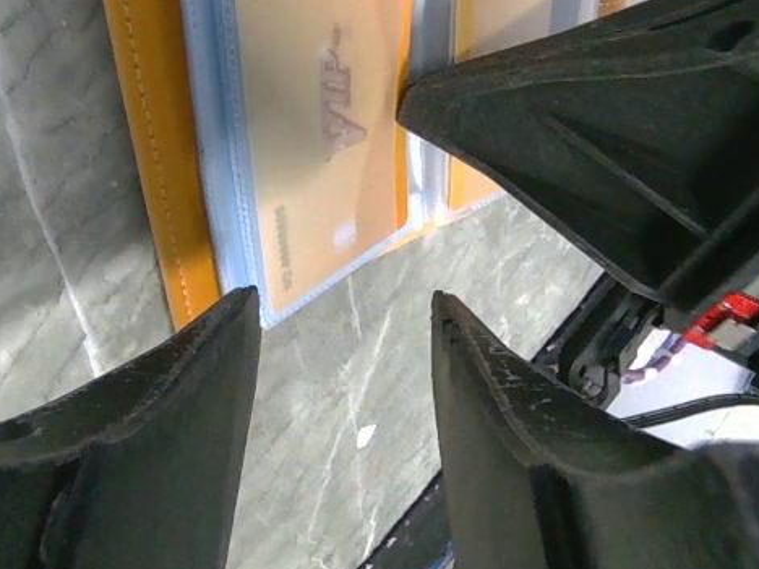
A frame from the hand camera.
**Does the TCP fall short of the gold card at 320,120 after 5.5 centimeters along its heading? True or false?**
False

